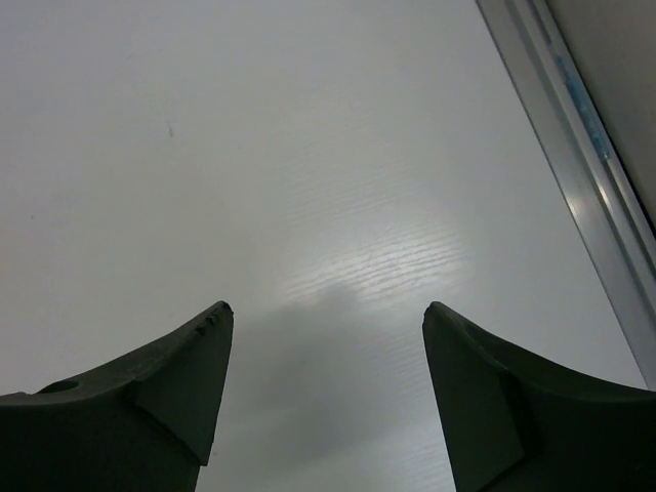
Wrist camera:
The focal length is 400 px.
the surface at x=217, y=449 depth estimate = 27.8 cm
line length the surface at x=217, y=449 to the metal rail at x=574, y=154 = 35.2 cm
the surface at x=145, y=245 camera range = 29.9 cm
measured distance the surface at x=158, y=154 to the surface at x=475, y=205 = 24.6 cm
